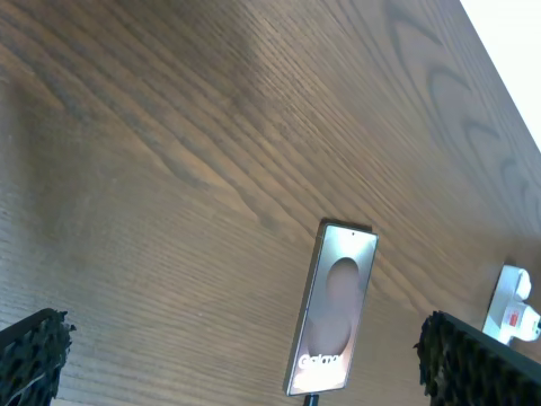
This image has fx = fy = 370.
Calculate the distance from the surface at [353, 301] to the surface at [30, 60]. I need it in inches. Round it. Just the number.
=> 13
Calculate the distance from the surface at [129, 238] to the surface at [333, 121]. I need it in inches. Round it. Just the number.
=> 8
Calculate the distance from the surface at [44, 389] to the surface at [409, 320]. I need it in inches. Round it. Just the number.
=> 18
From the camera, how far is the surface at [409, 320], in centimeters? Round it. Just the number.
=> 46
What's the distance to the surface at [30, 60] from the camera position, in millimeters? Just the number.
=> 192
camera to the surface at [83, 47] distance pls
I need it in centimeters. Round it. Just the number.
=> 21
